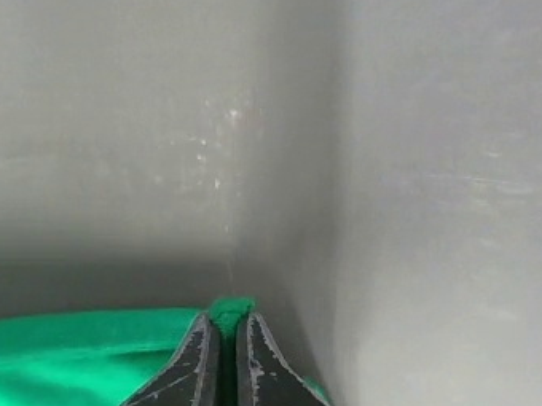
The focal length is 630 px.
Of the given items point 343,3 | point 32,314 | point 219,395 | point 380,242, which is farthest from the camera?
point 32,314

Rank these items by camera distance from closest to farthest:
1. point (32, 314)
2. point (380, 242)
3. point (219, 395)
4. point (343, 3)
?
point (219, 395) < point (343, 3) < point (380, 242) < point (32, 314)

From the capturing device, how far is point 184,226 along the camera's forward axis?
6.68 inches

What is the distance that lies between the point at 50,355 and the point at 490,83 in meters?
0.137

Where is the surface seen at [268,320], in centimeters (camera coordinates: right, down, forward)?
(-0.1, 3.4, 17.8)

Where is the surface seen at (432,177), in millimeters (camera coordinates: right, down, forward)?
(40, -6, 156)

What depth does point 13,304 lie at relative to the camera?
0.186 metres

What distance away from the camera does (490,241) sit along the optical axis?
161 mm

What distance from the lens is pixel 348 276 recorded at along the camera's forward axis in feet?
0.555

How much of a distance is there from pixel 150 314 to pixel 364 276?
0.199ft

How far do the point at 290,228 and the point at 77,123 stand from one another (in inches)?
2.45

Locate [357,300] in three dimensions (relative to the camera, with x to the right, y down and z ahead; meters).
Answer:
(0.024, 0.027, 0.172)

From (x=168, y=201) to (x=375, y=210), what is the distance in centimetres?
5.5

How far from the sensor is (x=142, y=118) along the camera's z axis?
16.0 cm

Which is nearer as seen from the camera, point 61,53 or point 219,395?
point 219,395

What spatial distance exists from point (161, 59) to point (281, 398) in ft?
0.308

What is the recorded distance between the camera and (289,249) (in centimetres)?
16.8

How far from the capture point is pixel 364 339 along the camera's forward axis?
176 millimetres

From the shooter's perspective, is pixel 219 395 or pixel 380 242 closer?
pixel 219 395

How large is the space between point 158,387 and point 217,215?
77 mm

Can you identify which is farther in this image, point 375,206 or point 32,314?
point 32,314

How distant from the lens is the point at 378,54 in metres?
0.147

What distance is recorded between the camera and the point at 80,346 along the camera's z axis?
17.3cm
